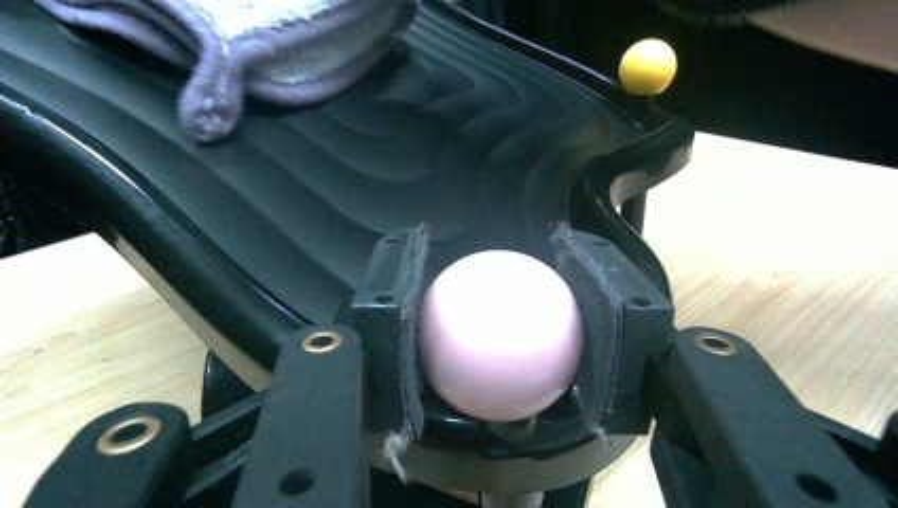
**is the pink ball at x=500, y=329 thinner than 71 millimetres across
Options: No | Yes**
Yes

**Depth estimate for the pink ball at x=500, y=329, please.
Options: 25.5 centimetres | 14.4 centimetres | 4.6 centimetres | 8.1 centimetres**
8.1 centimetres

